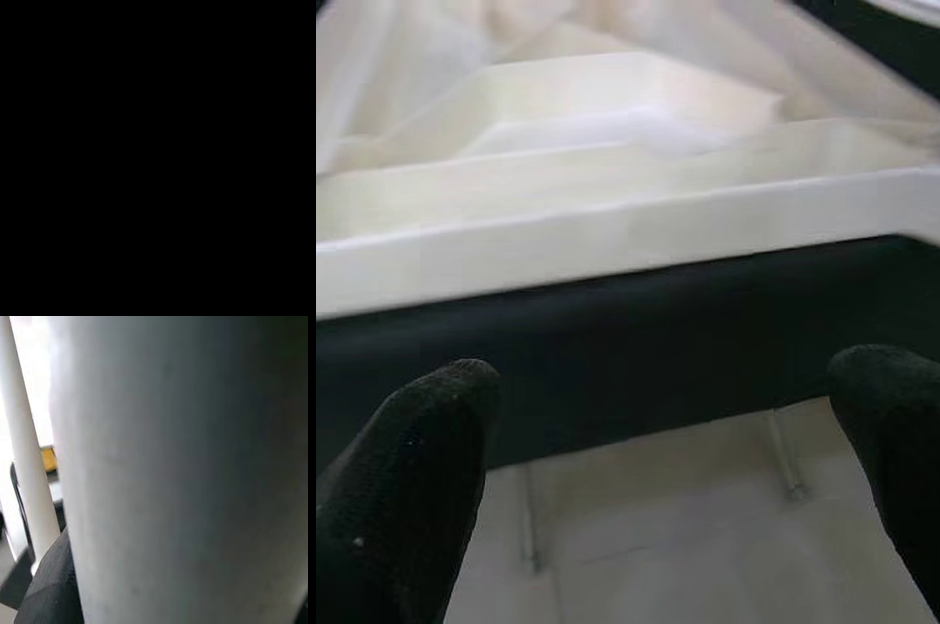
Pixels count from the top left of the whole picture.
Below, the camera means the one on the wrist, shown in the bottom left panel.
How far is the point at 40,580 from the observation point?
6.2 centimetres

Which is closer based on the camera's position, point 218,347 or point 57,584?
point 218,347

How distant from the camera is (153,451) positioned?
47mm

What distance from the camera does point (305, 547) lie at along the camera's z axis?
0.191 ft

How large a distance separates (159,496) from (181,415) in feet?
0.05

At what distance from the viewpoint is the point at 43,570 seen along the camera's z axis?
0.212ft

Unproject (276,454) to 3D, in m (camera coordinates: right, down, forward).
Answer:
(0.021, -0.003, 0.047)

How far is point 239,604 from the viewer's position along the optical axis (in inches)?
2.36

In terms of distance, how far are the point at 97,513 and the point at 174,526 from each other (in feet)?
0.06

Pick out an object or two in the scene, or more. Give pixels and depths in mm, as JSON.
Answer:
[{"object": "leg", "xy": [186, 471], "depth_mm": 47}]

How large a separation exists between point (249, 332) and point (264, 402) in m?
0.01

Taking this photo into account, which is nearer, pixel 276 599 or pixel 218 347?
pixel 218 347

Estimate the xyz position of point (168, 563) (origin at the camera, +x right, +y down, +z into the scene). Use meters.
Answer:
(0.003, 0.019, 0.054)

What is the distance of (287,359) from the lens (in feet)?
0.14

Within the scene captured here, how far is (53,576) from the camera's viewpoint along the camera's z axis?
0.207 ft

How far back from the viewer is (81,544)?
62 mm
